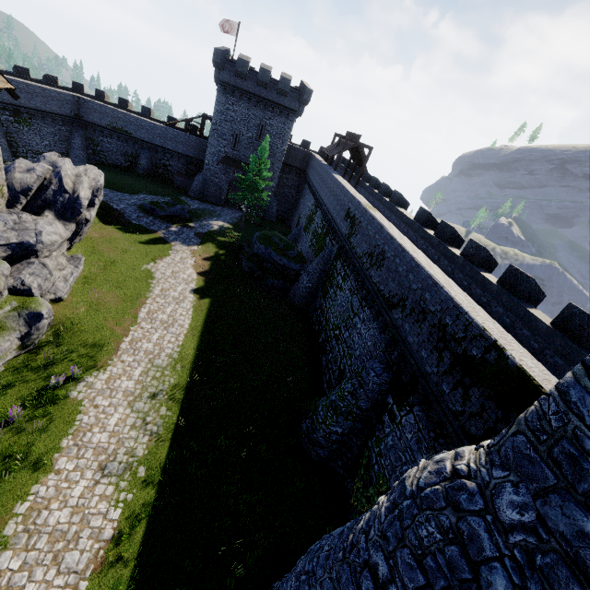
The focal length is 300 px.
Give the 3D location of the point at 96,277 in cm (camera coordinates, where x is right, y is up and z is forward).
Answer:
(-1301, 112, 1931)

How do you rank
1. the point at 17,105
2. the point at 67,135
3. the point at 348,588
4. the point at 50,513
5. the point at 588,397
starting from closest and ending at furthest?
the point at 588,397 → the point at 348,588 → the point at 50,513 → the point at 17,105 → the point at 67,135

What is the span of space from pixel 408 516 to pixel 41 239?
62.6 ft

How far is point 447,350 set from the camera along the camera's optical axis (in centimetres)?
932

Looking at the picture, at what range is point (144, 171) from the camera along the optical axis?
41531 millimetres

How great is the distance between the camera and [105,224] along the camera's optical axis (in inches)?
1016

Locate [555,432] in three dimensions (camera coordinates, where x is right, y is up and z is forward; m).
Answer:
(3.40, -1.80, 3.85)

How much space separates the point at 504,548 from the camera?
3928 millimetres

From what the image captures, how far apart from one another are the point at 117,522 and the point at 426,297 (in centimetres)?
1331

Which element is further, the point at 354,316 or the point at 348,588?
the point at 354,316

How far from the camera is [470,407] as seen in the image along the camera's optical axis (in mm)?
8062

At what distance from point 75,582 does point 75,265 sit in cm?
1581

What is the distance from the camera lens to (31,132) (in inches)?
1431

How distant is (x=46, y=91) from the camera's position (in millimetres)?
35000

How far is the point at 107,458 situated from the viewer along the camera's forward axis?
37.7 ft

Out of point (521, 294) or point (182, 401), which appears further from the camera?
point (182, 401)

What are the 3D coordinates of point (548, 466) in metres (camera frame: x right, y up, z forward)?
(3.30, -2.22, 3.83)

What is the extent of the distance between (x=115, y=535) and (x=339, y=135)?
38.4m

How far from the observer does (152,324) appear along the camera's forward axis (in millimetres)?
18188

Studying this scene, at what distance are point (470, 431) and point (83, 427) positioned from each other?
14.1 metres

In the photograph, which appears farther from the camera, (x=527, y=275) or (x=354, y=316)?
(x=354, y=316)

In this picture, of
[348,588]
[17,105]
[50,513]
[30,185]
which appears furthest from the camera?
[17,105]

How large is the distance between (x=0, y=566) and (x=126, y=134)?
149 feet
